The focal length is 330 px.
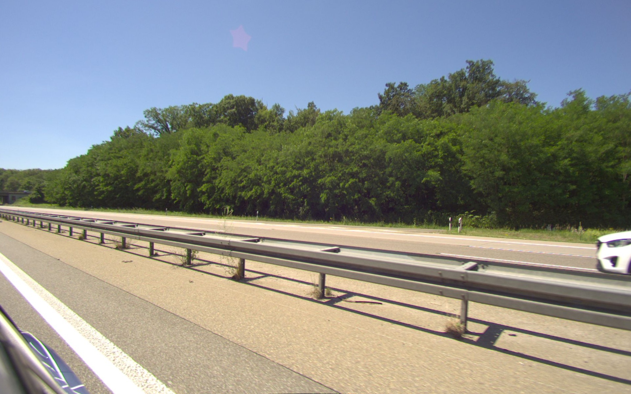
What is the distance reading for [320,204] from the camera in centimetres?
4183

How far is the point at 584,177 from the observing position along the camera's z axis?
32419mm

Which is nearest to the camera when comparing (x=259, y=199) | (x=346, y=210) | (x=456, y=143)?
(x=456, y=143)

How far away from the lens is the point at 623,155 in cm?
3264

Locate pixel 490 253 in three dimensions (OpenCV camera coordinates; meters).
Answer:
(6.07, 1.89, 11.05)

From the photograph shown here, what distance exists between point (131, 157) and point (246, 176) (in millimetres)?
34338

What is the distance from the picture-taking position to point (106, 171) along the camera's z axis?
7068 cm

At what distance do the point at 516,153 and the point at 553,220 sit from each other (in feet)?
27.1

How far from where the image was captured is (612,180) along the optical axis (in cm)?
3599

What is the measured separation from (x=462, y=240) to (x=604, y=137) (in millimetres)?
28855

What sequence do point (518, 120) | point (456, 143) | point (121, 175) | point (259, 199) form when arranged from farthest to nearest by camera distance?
point (121, 175)
point (259, 199)
point (456, 143)
point (518, 120)

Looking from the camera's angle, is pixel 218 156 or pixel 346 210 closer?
pixel 346 210

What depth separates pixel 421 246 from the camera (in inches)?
515

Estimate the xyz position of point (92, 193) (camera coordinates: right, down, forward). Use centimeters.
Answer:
(-5280, -59, 7946)

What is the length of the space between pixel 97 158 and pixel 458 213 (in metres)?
76.8

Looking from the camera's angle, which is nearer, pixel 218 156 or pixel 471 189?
pixel 471 189

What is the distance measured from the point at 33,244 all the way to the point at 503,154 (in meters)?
37.4

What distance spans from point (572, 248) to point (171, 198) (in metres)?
53.7

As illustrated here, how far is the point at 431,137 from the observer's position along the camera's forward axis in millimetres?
38475

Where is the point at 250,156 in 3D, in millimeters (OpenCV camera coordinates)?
(-8407, -5326, 46000)

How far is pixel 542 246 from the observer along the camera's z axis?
1468 cm

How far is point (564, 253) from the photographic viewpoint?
1163 cm

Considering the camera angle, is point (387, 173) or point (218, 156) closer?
point (387, 173)
